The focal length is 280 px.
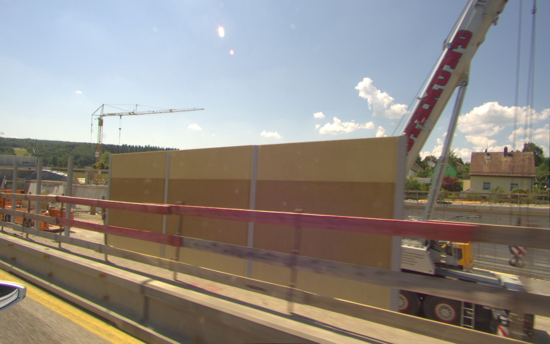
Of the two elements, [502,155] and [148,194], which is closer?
[148,194]

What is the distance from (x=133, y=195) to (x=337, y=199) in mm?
10832

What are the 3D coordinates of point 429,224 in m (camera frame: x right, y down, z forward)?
(6.62, 1.93, 12.11)

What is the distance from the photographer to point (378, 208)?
796cm

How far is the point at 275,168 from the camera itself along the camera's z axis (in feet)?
32.4

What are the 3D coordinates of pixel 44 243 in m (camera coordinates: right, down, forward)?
(-5.53, 1.52, 6.74)

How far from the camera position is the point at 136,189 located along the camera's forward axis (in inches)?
563

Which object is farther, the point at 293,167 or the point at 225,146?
the point at 225,146

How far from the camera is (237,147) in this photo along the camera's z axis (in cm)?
1081

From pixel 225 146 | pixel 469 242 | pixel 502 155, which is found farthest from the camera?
pixel 502 155

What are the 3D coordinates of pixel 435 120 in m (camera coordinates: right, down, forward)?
(6.89, -2.35, 12.07)

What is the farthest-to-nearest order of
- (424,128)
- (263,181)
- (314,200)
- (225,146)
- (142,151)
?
(142,151) > (424,128) > (225,146) > (263,181) > (314,200)

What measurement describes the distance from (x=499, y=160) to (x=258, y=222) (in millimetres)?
59154

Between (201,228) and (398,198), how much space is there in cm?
774

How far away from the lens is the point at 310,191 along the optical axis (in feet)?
29.9

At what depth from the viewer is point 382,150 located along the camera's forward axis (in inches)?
314

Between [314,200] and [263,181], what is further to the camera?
[263,181]

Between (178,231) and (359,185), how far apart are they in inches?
323

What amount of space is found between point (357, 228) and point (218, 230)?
5.58m

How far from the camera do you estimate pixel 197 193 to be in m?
11.9

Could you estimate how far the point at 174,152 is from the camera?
12804 millimetres

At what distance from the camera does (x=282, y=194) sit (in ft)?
31.8

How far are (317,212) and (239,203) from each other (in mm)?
3216
